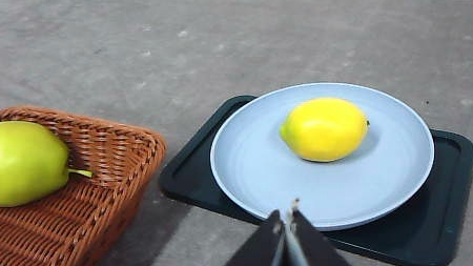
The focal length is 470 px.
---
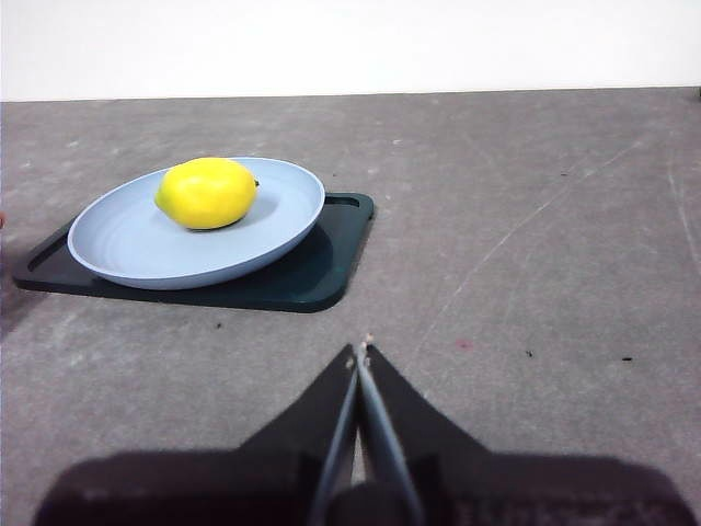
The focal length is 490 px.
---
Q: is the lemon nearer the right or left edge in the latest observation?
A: left
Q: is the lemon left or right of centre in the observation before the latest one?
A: right
